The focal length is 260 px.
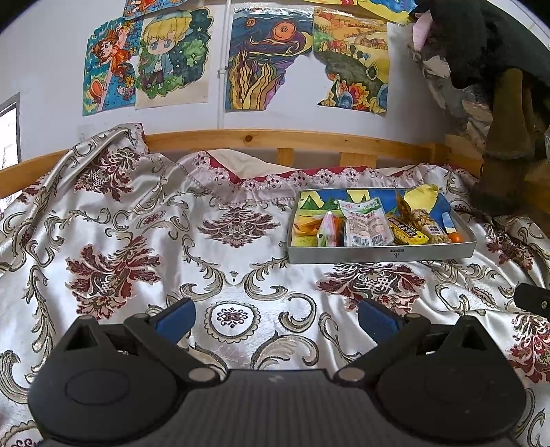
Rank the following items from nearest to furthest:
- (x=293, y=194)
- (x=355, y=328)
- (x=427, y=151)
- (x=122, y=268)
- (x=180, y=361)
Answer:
(x=180, y=361)
(x=355, y=328)
(x=122, y=268)
(x=293, y=194)
(x=427, y=151)

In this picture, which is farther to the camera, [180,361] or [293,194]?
[293,194]

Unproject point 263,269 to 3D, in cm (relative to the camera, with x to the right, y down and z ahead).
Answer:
(-2.2, 4.8, 39.8)

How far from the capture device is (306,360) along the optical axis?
0.740ft

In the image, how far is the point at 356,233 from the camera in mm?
430

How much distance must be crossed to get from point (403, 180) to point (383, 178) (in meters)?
0.074

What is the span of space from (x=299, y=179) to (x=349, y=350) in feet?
1.582

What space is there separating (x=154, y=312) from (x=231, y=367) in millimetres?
99

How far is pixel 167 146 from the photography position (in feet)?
2.198

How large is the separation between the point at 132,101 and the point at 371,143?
2.570 feet

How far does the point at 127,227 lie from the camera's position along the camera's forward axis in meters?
0.447

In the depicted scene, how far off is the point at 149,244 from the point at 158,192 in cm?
21.5

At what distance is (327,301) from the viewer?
302 millimetres

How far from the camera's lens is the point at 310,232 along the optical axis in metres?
0.493

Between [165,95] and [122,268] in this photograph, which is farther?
[165,95]

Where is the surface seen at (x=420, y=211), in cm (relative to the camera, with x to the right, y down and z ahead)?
(29.7, -5.6, 46.7)

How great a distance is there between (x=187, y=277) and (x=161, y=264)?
4.9cm

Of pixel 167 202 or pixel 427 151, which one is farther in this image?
pixel 427 151

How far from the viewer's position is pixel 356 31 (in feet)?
1.947

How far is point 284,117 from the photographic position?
0.720 meters

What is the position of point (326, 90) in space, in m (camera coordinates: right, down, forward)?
(0.151, -0.462, 0.687)

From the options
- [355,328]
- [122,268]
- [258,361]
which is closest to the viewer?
[258,361]

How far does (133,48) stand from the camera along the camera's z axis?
57.3 cm
